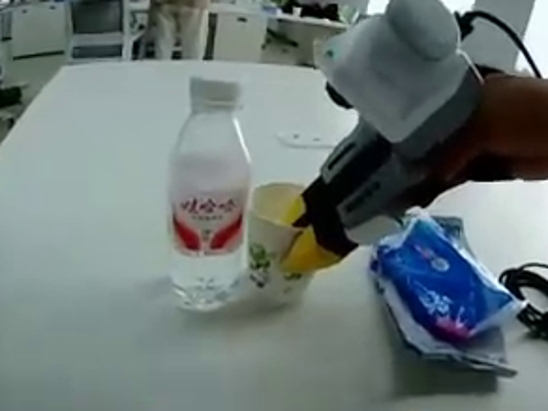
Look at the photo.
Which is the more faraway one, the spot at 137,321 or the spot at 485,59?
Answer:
spot at 485,59
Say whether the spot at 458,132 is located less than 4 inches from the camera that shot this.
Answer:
Nope
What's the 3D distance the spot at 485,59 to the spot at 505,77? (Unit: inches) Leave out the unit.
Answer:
126
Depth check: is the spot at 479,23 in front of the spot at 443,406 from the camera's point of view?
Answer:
Nope
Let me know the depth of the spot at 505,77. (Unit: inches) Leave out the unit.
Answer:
8
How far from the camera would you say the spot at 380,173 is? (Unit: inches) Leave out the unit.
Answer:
9
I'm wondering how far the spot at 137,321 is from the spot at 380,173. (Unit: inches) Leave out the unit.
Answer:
8
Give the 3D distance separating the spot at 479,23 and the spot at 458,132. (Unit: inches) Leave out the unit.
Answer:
131
